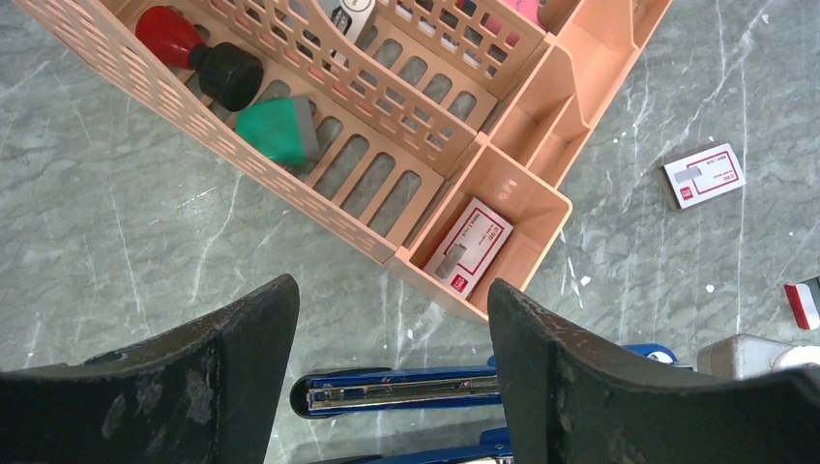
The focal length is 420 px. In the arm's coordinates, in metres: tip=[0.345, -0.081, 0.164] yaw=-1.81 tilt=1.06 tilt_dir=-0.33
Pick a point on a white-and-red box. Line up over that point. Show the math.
White-and-red box: pixel (480, 232)
Spot straight below the gripper: (367, 294)
Offset right in the picture ≈ 0.079 m
Offset up in the picture ≈ 0.045 m
Picture right, in the arm's axes = (cos(yaw), sin(yaw)) = (cos(-1.81), sin(-1.81)) = (-0.237, -0.972)
Picture up, in the arm's axes = (-sin(yaw), cos(yaw)) = (0.972, -0.237)
Move = offset right × picture right + offset up × picture up = 0.079 × (-0.237, -0.972) + 0.045 × (0.972, -0.237) = (0.025, -0.087) m
New position = tip + move = (0.345, -0.081) + (0.025, -0.087) = (0.370, -0.168) m
Distance to move = √(0.025² + (-0.087)²) = 0.091 m
Lined up to begin with (within 0.02 m)? 0.091 ≥ 0.02, so no
